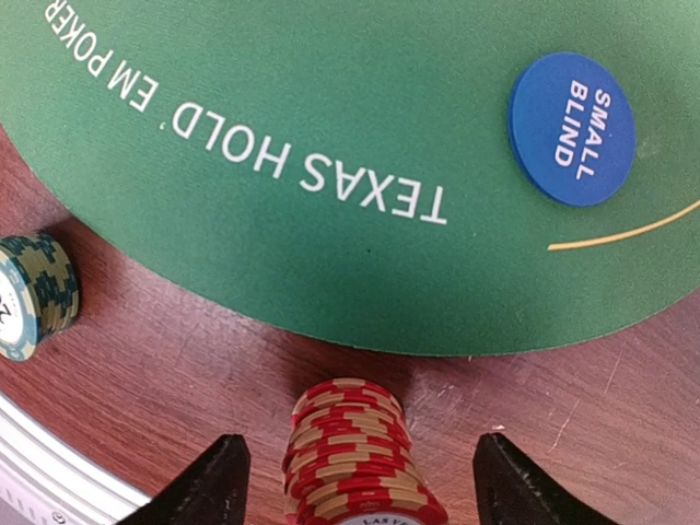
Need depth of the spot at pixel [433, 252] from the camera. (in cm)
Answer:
10.6 centimetres
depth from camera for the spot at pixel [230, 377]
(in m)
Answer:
0.119 metres
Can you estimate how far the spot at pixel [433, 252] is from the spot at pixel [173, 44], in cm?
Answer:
10.2 centimetres
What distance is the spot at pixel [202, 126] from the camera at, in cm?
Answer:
9.7 centimetres
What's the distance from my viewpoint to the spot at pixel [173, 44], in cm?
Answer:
9.0 centimetres
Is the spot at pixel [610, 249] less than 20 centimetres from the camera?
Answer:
yes
